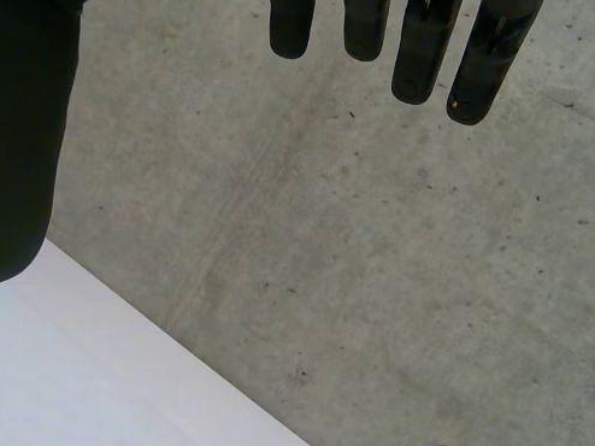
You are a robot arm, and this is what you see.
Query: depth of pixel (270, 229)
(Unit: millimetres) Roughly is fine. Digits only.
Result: 698
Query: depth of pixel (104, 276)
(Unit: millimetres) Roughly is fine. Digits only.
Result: 765
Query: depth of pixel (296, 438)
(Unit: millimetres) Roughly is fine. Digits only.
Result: 667
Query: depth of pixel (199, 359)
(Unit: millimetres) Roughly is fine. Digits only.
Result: 711
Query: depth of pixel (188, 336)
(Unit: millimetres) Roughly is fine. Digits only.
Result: 724
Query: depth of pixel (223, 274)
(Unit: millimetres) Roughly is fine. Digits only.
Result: 713
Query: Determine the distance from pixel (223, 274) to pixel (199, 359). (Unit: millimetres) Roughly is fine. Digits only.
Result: 134
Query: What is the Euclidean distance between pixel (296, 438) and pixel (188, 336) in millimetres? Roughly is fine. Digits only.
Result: 217
